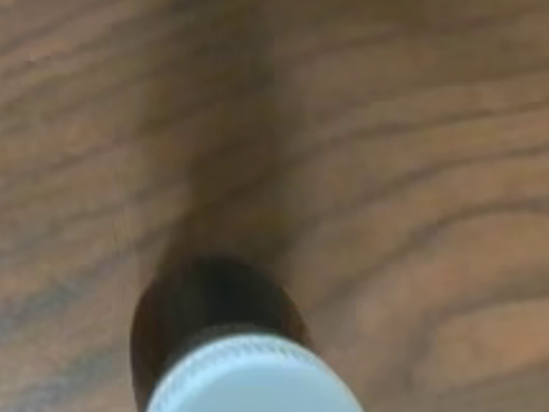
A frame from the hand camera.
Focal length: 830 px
1. how far away is pixel x=217, y=110 from the camera in this shot
8.4 in
2. Pixel x=87, y=316 and pixel x=303, y=372: which one is nearer to the camera?
pixel x=303, y=372
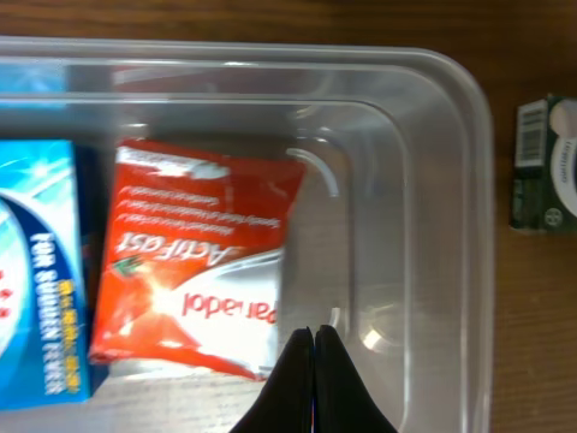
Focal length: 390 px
3. how far away is pixel x=350, y=34 from the camera in this shot
7.2 in
4. Pixel x=534, y=24 and pixel x=170, y=333: which one is nearer to the camera?
pixel x=170, y=333
